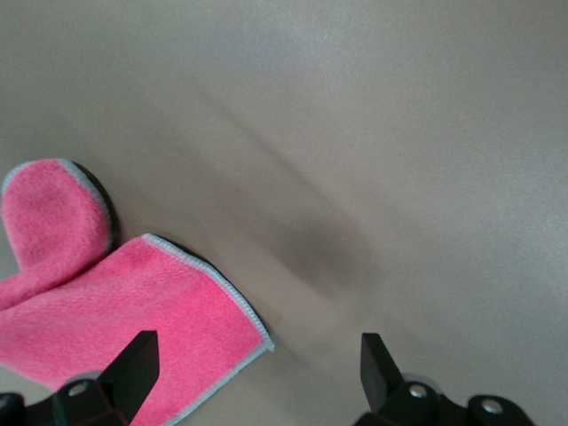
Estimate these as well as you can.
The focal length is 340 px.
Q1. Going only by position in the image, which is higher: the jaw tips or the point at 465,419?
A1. the jaw tips

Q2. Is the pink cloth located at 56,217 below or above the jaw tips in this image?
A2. above

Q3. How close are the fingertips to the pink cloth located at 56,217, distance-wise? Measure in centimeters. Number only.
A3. 15.9

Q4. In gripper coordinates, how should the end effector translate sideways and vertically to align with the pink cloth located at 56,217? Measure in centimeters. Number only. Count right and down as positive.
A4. [-13.7, -5.1]

